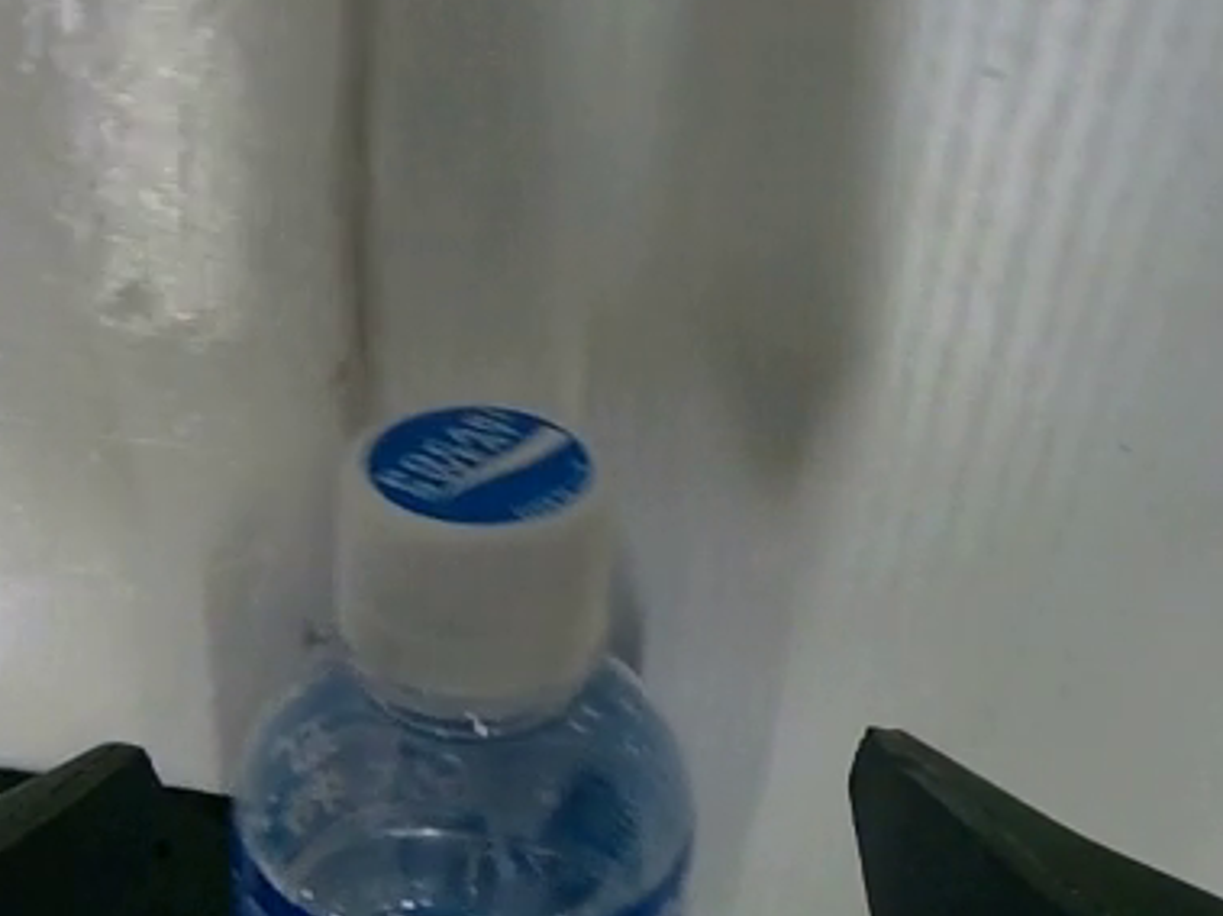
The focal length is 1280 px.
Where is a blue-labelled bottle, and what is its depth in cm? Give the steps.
Location: (463, 801)
Edge pixels: (240, 886), (685, 886)
Span in the image = 685 - 240 = 445 px
Real span ~ 5.4 cm
Distance = focal length * real span / span in the image = 1280 * 5.4 / 445 = 15.5 cm
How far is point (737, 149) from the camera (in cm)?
14.5
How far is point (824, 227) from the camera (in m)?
0.150
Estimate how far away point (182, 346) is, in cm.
16.4
